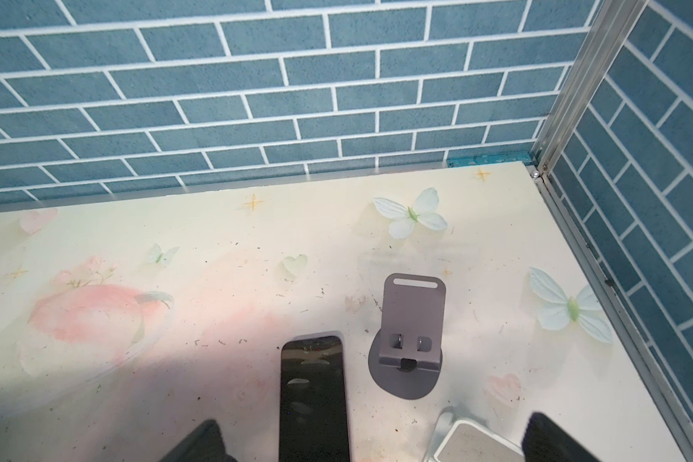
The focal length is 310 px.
Side of the round-based stand at pixel column 408, row 382 the gripper is on (as seen in the image): left
The position of the pale-rimmed dark phone at pixel column 314, row 420, relative to the round-based stand at pixel column 408, row 382 in the camera's left/right, up/down and forward/back directions, is 10 cm left, 3 cm down and 3 cm back.
